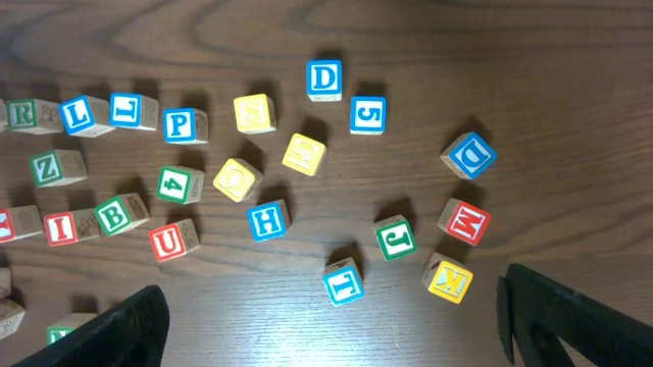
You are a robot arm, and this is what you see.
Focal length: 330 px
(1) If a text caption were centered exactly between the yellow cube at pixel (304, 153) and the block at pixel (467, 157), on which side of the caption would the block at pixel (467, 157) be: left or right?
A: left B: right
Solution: B
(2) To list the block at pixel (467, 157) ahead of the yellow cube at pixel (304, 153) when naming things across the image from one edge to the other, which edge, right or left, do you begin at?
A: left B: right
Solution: B
